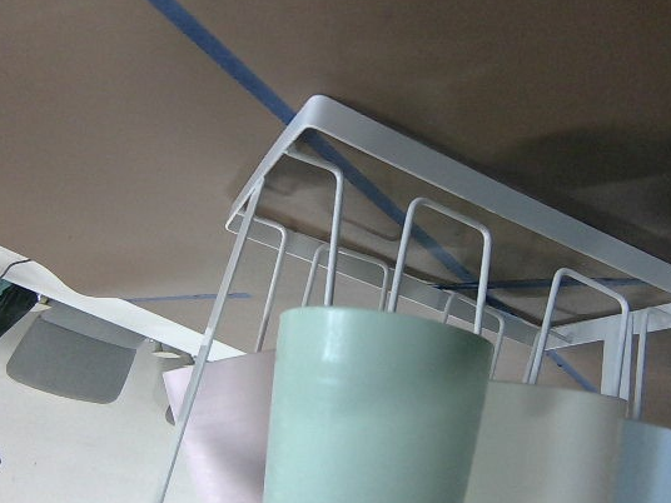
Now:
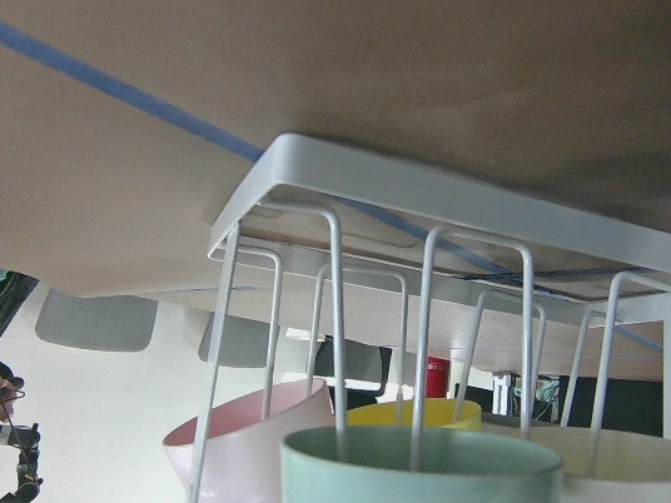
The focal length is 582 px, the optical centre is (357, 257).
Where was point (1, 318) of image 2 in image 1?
out of view
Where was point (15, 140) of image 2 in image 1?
[106, 87]
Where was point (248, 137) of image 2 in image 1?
[288, 98]
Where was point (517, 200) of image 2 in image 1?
[482, 178]
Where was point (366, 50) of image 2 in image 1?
[384, 21]
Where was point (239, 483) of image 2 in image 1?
[228, 403]
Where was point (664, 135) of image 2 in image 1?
[583, 118]
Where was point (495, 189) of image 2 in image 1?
[465, 166]
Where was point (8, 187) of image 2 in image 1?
[77, 140]
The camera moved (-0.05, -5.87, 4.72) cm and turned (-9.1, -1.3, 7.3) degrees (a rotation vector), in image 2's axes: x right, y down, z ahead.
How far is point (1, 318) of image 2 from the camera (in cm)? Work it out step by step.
Same point in image 1: out of view, so can't triangulate
Depth ≈ 135.8 cm
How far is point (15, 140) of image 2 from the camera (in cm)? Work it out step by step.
Same point in image 1: (106, 87)
Lens distortion: small
With the camera's turn undone = (106, 87) rotated by (9.1, 1.3, -7.3) degrees = (81, 19)
Parallax in y = 19 − 140 = -121 px
Pixels from centre = 19 − 257 = -238 px
Depth = (focal length × move down − pixels from centre × move ahead) / parallax = (582 × (-5.87) − (-238) × 4.72) / (-121) = (-3416.34 − (-1123.36)) / (-121) = -2292.98 / (-121) = 19.0 cm
